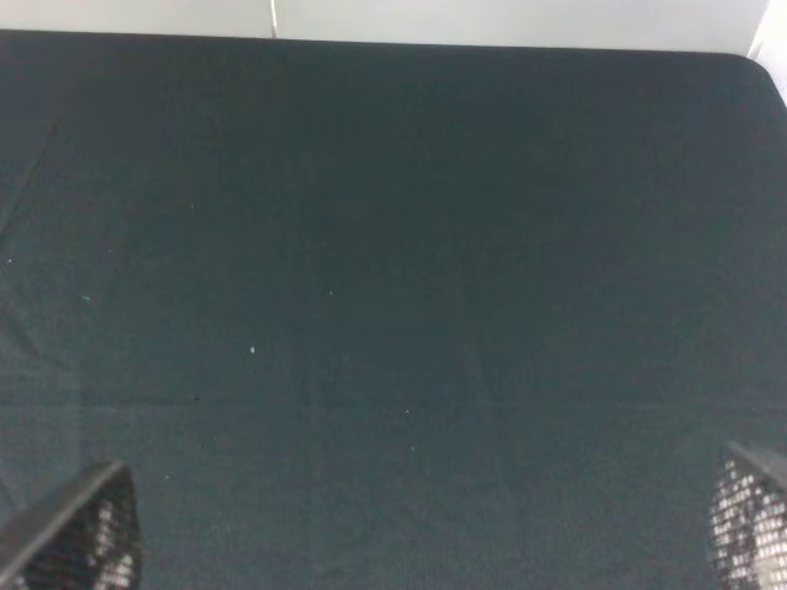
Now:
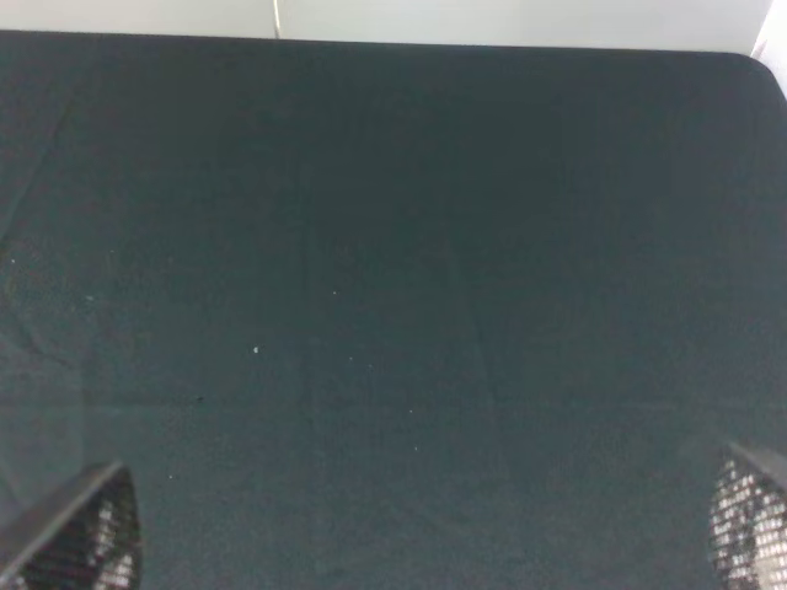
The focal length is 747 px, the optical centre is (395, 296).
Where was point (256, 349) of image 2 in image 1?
[252, 349]
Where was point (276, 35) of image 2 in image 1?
[272, 33]
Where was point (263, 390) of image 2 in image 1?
[260, 390]
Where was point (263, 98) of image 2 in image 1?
[261, 99]
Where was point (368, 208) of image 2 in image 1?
[365, 208]
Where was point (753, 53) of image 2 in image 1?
[749, 54]
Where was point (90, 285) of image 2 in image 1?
[87, 285]
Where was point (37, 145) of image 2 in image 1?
[34, 145]
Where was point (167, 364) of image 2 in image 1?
[164, 364]
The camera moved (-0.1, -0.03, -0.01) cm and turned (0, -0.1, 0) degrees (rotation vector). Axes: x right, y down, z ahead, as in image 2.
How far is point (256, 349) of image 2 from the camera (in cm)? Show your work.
Same point in image 1: (252, 349)
Lens distortion: small
With the camera's turn undone = (252, 349) rotated by (0, 0.1, 0) degrees = (253, 349)
Disparity in x = 253 - 256 = -3 px, too small to triangulate
Depth ~ 44.5 cm
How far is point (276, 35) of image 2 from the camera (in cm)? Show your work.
Same point in image 1: (272, 33)
Lens distortion: small
With the camera's turn undone = (272, 33) rotated by (0, 0.1, 0) degrees = (273, 33)
Disparity in x = 273 - 276 = -3 px, too small to triangulate
Depth ~ 64.5 cm
